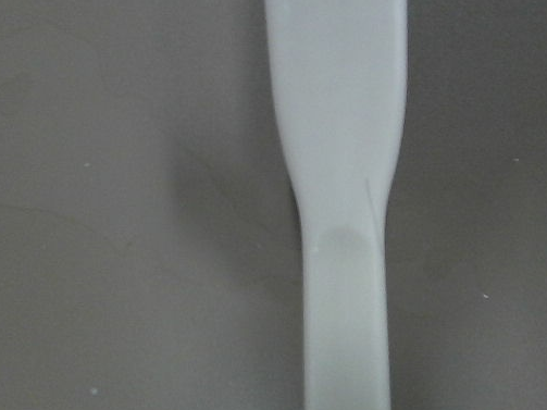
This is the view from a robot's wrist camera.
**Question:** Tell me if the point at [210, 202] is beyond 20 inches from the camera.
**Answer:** nope

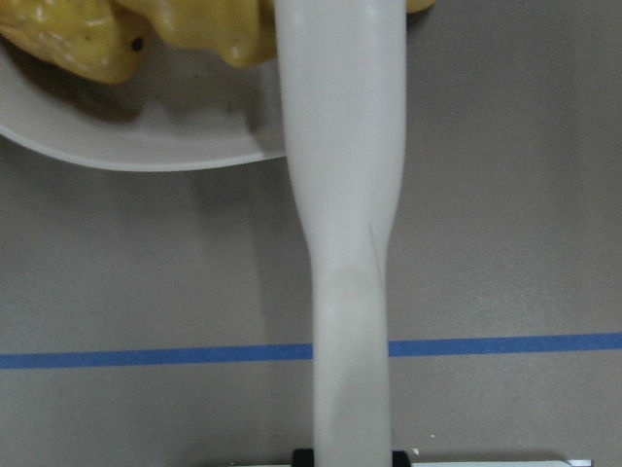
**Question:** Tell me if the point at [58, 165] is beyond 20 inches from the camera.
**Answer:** nope

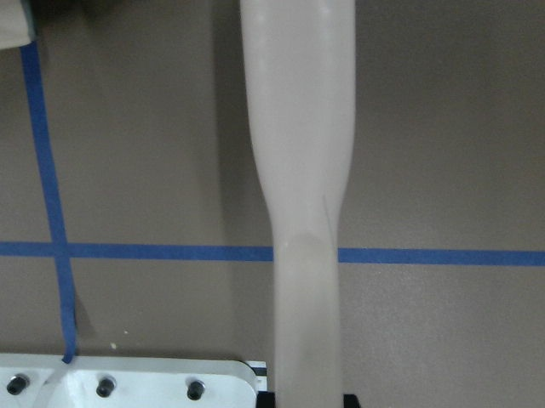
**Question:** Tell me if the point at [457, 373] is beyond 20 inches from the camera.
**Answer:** nope

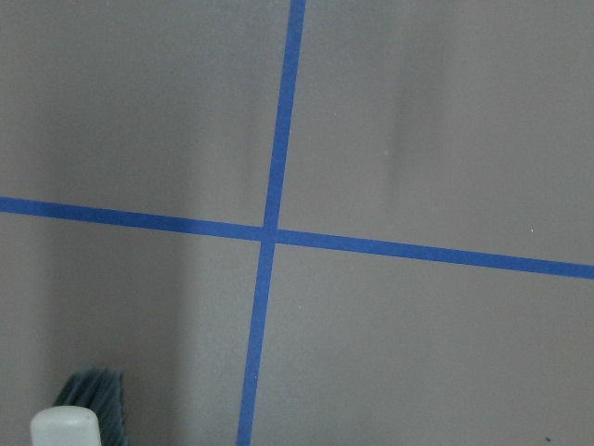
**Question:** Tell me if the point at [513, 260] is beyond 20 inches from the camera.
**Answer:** nope

